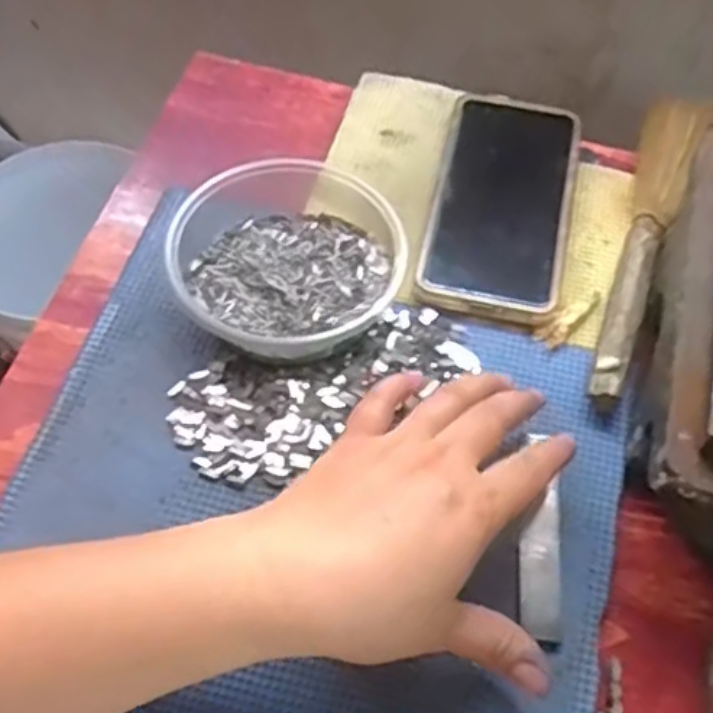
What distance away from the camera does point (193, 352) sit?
1.370ft

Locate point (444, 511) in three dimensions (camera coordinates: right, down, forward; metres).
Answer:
(0.032, 0.056, 0.291)

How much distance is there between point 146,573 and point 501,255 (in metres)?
0.267

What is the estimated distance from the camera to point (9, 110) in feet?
3.560

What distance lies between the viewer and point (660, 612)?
360 millimetres

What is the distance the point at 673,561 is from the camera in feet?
1.229

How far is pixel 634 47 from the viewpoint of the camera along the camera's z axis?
0.622 metres

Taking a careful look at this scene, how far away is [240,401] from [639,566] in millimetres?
204

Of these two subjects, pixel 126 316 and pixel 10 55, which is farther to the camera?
pixel 10 55

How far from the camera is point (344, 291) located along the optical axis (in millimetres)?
403

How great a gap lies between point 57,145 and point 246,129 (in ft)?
2.047

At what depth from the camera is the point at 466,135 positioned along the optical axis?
49.7 centimetres

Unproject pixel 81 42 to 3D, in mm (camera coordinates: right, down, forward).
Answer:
(-317, -361, 966)

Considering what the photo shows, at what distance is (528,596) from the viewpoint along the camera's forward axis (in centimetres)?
34.8

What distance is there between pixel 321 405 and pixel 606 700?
181mm

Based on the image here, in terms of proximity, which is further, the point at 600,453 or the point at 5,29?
the point at 5,29

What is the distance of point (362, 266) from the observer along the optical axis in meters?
0.414

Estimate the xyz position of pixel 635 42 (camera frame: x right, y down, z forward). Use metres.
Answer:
(0.207, -0.232, 0.619)

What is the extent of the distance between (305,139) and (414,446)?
0.272 m

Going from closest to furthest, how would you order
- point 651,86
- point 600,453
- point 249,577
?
point 249,577
point 600,453
point 651,86

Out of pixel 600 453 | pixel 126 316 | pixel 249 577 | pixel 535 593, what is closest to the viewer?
pixel 249 577

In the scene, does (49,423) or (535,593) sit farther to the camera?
(49,423)

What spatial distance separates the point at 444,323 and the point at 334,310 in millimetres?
66
